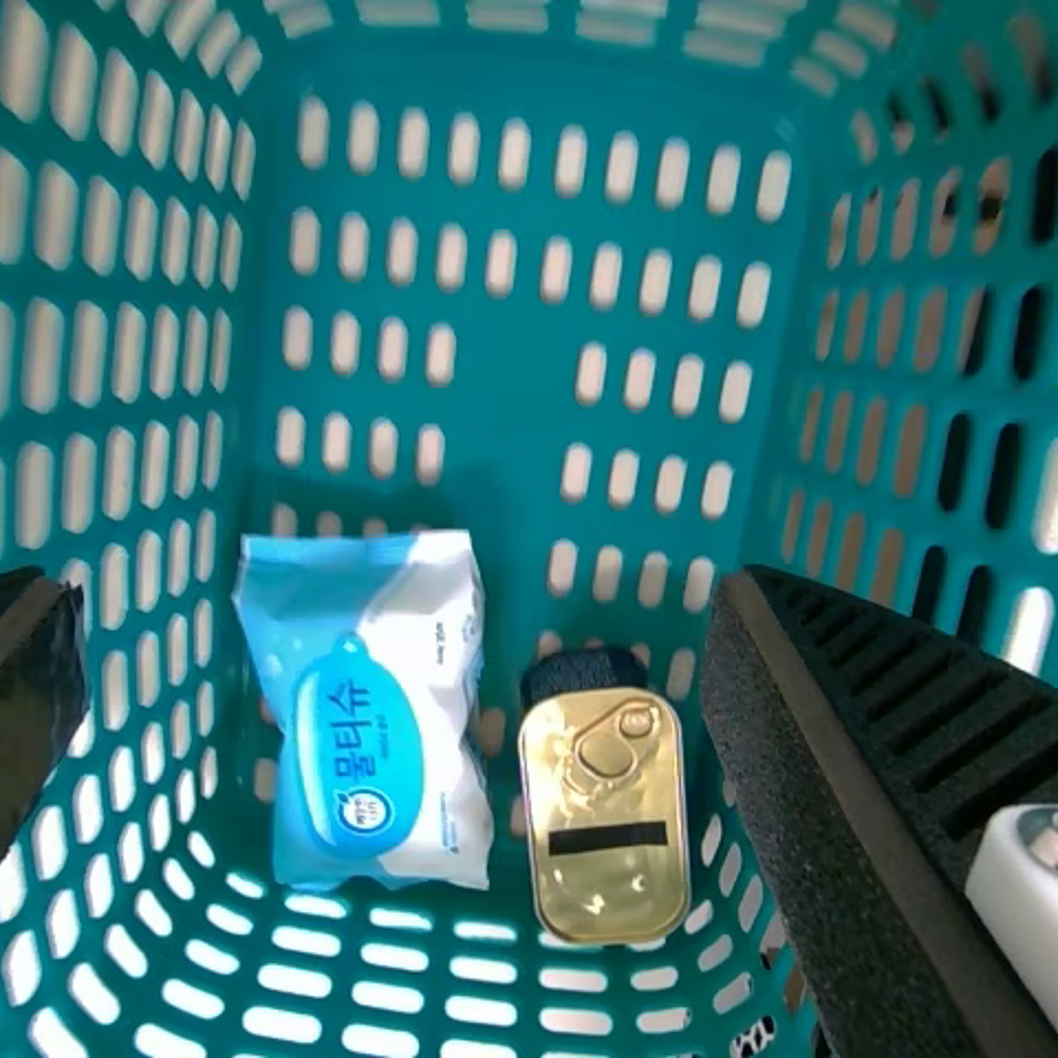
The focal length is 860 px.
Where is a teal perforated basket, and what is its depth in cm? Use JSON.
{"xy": [503, 472], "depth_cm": 32.8}
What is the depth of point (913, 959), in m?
0.063
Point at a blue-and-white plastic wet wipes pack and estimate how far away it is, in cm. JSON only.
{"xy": [369, 847], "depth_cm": 30.4}
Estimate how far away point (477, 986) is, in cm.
31.4
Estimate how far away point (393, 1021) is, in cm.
29.8
